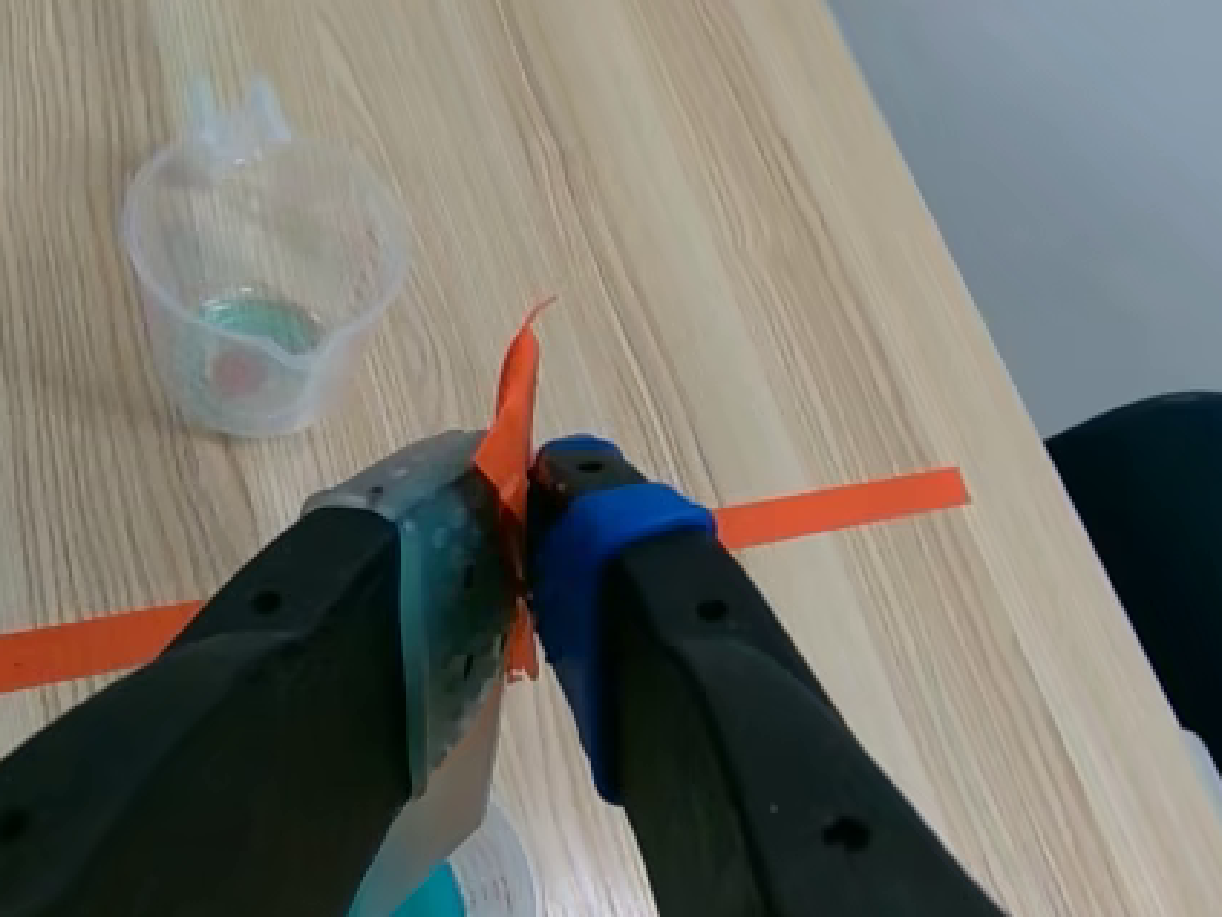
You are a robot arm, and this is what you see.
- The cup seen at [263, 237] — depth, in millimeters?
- 482 millimeters
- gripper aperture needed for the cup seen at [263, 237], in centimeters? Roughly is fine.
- 9 centimeters
